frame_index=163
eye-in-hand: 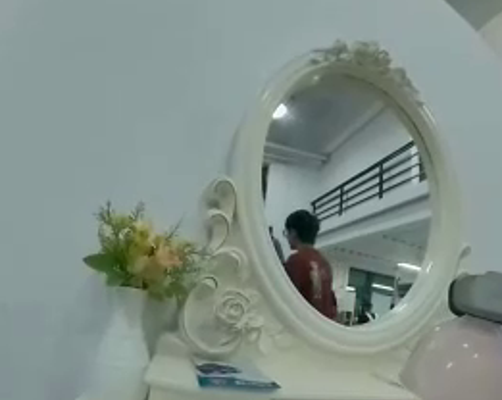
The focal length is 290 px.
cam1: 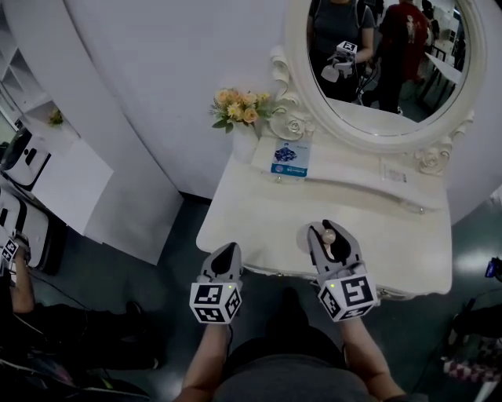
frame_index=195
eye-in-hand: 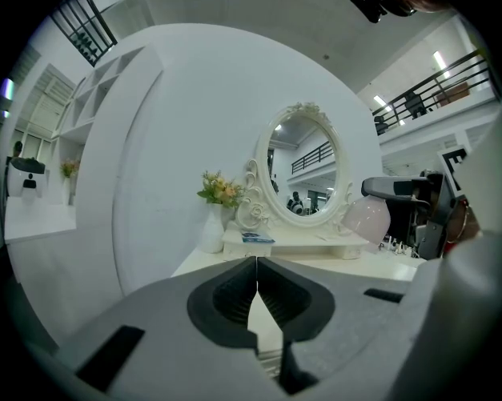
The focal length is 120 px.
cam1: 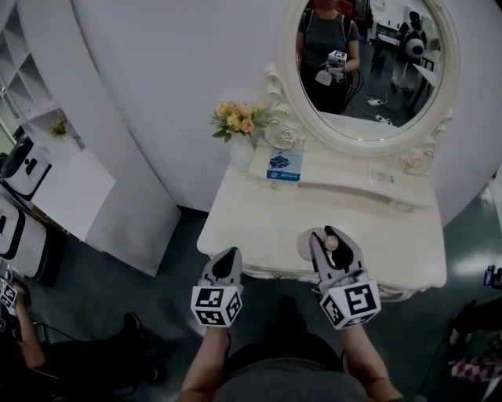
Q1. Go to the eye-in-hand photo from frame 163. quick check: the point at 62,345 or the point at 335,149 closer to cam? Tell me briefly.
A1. the point at 62,345

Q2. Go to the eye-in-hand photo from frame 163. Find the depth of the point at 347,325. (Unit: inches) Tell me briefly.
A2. 20.8 inches from the camera.

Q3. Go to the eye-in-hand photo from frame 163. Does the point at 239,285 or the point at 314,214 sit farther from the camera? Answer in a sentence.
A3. It would be the point at 314,214.

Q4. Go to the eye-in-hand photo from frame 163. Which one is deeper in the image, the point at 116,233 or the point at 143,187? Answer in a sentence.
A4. I'd go with the point at 143,187.

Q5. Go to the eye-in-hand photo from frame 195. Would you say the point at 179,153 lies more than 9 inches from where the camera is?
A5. Yes

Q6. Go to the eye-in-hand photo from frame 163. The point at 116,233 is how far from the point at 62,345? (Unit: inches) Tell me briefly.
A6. Looks like 10.0 inches.

